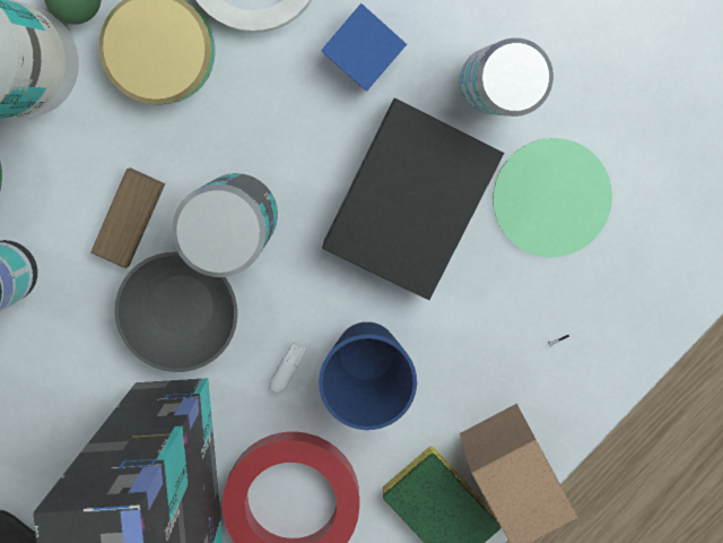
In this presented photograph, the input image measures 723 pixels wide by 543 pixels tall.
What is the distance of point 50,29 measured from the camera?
0.792 metres

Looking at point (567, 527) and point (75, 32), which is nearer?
point (75, 32)

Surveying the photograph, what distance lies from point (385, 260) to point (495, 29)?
205mm

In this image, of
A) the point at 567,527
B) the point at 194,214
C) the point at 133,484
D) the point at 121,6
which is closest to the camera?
the point at 133,484

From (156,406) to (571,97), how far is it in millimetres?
408

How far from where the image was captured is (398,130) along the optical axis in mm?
811

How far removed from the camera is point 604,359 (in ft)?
2.926

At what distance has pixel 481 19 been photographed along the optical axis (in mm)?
847

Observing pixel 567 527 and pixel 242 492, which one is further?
pixel 567 527

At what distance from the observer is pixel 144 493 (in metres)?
0.631

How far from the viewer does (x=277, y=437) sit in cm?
89.0

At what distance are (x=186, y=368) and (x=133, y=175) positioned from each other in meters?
0.159

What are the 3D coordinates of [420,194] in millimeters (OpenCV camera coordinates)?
(46, -60, 819)

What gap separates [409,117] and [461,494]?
31.5cm

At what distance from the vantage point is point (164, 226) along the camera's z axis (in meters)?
0.873

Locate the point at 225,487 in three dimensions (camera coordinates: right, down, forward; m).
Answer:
(-0.112, 0.178, 0.883)

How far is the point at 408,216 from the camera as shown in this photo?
822 millimetres
